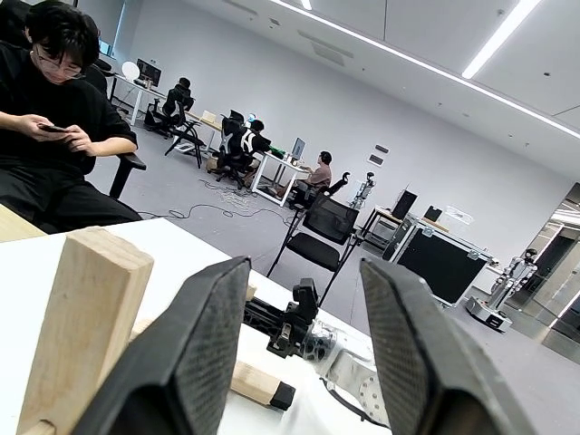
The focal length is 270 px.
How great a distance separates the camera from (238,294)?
0.293 feet

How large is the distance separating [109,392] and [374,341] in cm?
6.8

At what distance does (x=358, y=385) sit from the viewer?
0.332 meters

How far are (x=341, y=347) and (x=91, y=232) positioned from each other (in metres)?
0.294

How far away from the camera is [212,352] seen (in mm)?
69

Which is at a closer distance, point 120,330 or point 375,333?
point 375,333

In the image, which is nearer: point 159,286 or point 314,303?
point 314,303

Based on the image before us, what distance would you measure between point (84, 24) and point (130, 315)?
1225mm

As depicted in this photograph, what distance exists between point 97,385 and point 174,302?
117 mm

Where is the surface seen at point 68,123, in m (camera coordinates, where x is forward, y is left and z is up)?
(1.033, 0.871, 0.436)

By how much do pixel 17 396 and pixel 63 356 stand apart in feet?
0.718

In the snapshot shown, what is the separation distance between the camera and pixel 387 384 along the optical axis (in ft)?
0.244

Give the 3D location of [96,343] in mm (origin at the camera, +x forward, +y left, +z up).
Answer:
(137, 101, -52)

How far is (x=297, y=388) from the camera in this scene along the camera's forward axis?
1.409ft

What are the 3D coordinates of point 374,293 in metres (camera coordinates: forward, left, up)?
(0.084, -0.023, -0.017)

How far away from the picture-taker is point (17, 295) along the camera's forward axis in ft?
1.165

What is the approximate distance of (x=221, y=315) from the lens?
74 millimetres

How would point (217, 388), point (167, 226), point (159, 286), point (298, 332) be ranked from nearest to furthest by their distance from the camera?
1. point (217, 388)
2. point (298, 332)
3. point (159, 286)
4. point (167, 226)

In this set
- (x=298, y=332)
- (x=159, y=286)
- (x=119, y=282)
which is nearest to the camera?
(x=119, y=282)

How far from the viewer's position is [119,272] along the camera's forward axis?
0.130 metres

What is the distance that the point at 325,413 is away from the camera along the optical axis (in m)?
0.412

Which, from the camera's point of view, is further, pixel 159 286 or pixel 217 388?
pixel 159 286

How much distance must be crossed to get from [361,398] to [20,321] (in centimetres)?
42.2
